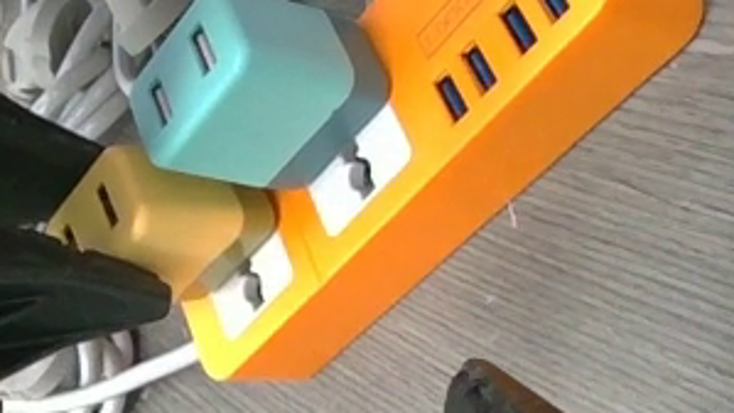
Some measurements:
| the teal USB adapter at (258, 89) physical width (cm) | 5 |
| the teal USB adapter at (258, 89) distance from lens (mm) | 228 |
